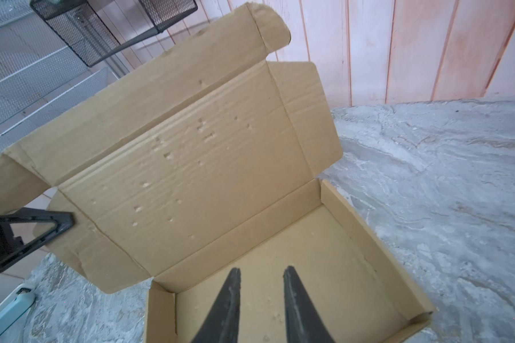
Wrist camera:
- L/R offset to the box at column 184, row 162 (centimetres): 8.2 left
- the box at column 184, row 162 distance along gripper axis (centimetres): 13.2
